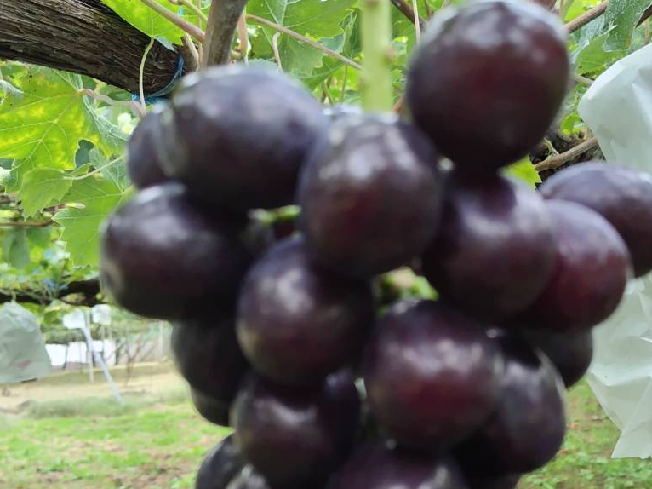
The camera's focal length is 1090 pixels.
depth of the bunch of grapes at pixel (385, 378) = 20.4 cm
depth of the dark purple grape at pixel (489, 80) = 19.8 cm
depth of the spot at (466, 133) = 20.2 cm
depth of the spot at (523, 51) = 19.9 cm
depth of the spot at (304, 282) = 20.5 cm
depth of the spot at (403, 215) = 19.8 cm
